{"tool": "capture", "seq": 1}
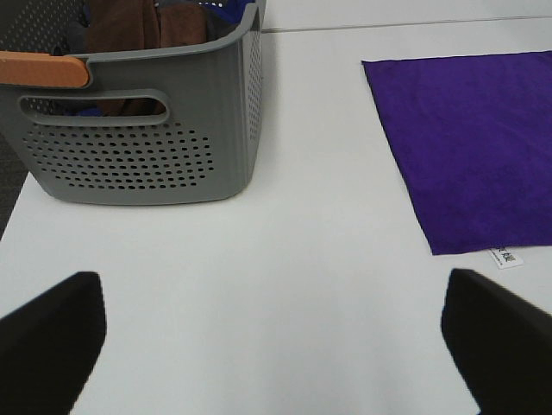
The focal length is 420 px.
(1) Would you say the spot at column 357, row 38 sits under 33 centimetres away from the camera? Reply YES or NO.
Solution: NO
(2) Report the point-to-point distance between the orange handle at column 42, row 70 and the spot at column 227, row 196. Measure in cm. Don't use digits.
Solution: Twenty-one centimetres
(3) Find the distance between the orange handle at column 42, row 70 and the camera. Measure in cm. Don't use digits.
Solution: Thirty-one centimetres
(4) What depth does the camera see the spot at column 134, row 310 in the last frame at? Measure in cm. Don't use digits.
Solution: Thirty-eight centimetres
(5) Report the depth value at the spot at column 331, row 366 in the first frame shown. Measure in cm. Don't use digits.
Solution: Thirty-four centimetres
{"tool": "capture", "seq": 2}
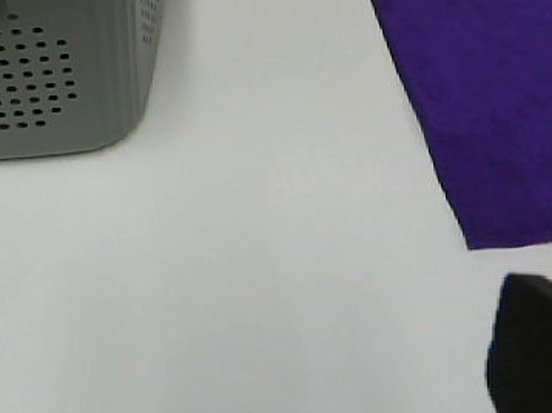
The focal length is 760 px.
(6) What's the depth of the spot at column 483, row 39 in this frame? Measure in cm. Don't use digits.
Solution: Fifty-two centimetres
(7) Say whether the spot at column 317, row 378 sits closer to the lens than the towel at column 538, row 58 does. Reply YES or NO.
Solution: YES
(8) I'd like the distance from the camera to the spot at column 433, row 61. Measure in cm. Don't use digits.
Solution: Fifty-one centimetres
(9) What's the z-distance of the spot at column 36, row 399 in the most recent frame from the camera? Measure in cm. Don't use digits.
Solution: Thirty-six centimetres
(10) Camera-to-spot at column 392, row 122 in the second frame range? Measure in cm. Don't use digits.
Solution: Forty-eight centimetres
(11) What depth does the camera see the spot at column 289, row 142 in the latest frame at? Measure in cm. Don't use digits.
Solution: Forty-six centimetres
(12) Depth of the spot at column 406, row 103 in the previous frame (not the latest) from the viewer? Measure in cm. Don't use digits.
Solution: Fifty-six centimetres
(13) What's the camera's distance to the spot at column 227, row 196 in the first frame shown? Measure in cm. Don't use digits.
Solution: Forty-five centimetres
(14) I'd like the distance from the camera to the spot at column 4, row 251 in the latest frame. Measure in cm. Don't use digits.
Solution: Forty-one centimetres
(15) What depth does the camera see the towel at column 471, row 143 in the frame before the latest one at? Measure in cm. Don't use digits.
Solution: Fifty centimetres
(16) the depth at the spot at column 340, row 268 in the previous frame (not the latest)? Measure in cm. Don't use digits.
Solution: Forty centimetres
